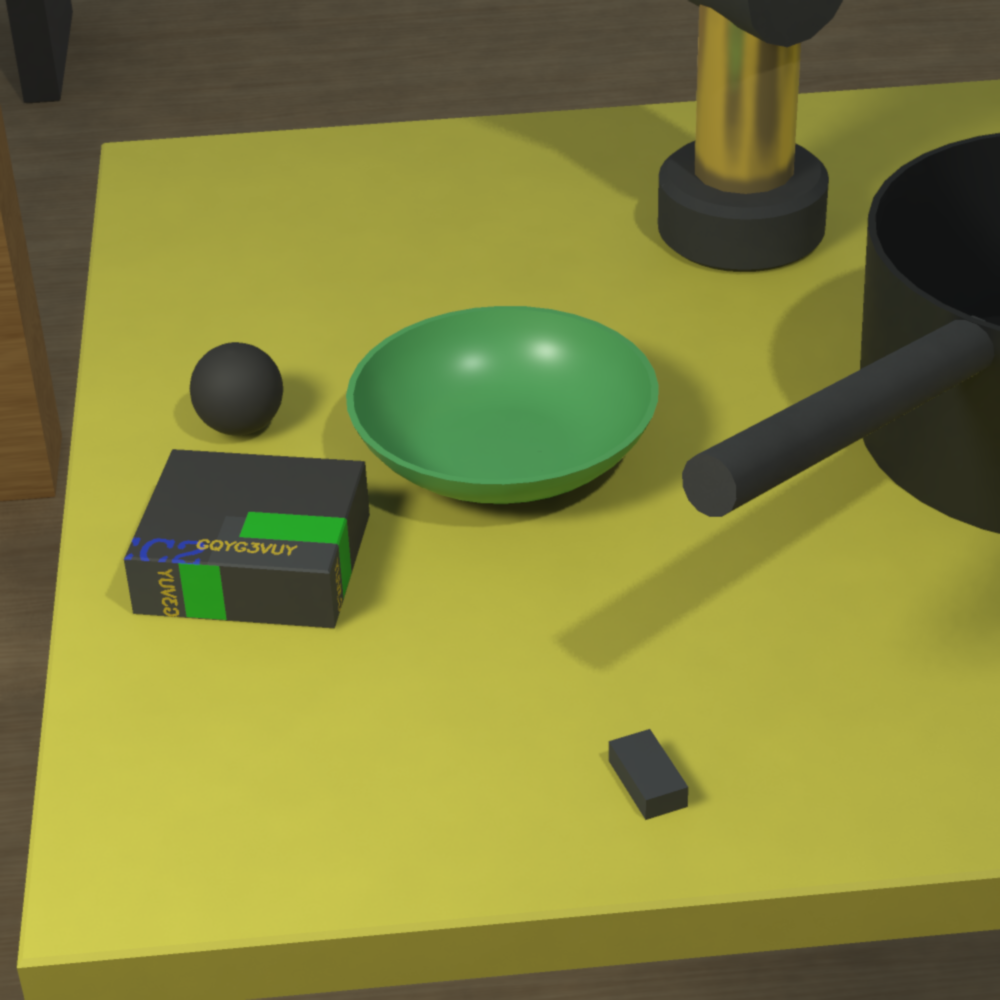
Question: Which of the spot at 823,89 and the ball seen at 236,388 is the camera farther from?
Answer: The spot at 823,89

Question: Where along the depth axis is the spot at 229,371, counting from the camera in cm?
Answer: Around 91.6 centimetres

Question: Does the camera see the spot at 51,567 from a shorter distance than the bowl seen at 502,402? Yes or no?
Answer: No

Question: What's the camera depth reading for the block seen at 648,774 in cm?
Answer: Around 75.9 centimetres

